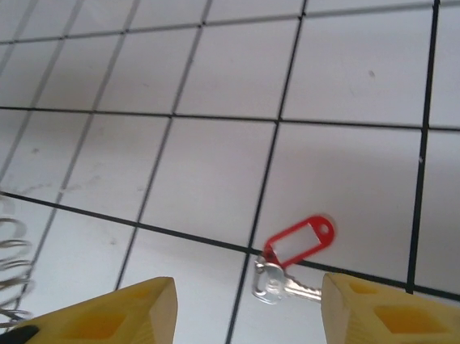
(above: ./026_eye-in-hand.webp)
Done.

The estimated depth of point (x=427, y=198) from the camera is 19 cm.
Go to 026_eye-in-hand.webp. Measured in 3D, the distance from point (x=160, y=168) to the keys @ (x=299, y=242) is 13 cm.
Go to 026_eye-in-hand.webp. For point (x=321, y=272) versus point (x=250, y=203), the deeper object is point (x=250, y=203).
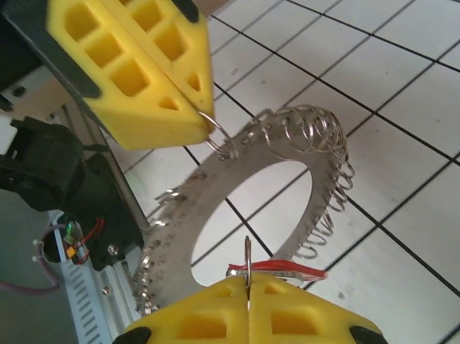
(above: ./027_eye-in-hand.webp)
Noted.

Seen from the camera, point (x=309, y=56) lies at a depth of 46 cm.
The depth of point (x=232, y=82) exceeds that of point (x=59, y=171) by 15 cm.
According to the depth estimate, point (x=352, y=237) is 31 cm from the camera.
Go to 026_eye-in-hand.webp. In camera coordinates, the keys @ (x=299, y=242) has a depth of 21 cm.
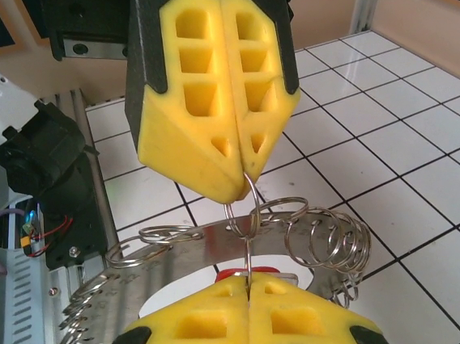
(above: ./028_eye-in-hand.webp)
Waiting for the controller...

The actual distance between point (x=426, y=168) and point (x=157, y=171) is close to 49 cm.
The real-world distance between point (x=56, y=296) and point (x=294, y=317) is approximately 39 cm.
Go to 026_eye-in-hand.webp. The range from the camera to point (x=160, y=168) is 27 cm.
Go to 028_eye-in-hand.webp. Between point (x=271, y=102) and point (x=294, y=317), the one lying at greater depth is point (x=271, y=102).
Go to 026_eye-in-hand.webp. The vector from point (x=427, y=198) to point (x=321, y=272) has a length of 8 cm.
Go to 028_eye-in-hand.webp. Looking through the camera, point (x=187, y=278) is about 38 cm away.
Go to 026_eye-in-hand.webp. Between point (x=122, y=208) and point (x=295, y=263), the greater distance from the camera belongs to point (x=122, y=208).
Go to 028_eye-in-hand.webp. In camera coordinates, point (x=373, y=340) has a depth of 6 cm.
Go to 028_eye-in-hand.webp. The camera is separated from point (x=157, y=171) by 11 cm.
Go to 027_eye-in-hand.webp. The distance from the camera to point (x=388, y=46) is 42 cm.
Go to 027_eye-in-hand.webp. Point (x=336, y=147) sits 16 cm from the camera.
